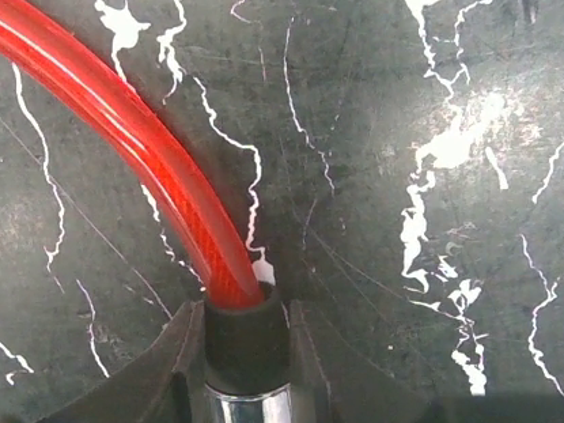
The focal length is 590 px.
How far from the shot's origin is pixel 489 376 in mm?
163

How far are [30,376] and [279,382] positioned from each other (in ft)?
0.28

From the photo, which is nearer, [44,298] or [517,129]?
[517,129]

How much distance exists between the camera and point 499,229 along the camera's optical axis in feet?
0.48

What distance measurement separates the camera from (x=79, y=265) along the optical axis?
159 millimetres

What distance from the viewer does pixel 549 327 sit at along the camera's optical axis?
0.512 feet

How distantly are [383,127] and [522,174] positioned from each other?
0.115ft

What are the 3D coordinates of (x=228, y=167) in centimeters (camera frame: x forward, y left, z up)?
(14.6, 1.3, 1.1)

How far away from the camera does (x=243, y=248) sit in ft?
0.46

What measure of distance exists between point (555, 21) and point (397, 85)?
35 mm

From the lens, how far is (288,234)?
15.1 centimetres

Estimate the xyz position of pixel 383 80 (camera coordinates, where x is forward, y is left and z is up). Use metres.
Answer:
(0.136, -0.023, 0.030)

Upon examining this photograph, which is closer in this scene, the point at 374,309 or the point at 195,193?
the point at 195,193

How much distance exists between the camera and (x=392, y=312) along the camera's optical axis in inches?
6.21

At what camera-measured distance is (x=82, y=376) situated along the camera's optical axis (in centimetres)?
17.3

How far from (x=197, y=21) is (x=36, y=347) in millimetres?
106

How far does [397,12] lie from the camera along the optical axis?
13.1 centimetres

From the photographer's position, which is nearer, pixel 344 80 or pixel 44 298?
pixel 344 80

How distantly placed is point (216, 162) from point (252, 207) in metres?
0.01

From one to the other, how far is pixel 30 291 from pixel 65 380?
31 millimetres

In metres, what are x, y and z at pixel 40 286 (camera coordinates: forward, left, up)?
(0.162, 0.068, -0.021)
